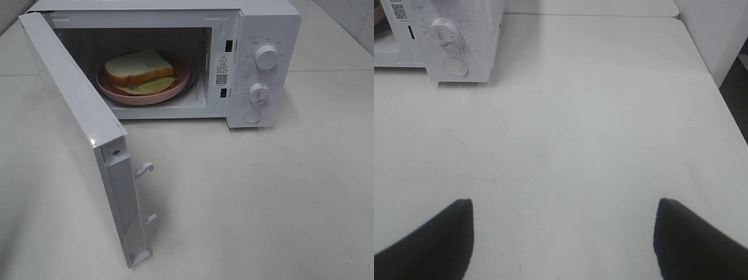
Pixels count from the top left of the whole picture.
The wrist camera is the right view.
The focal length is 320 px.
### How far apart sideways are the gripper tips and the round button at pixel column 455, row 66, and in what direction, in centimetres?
left 15.9 cm

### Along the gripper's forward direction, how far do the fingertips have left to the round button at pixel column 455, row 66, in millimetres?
395 mm

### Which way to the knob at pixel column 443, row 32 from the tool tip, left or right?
left

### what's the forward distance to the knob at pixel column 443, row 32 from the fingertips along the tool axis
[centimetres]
34.8 cm

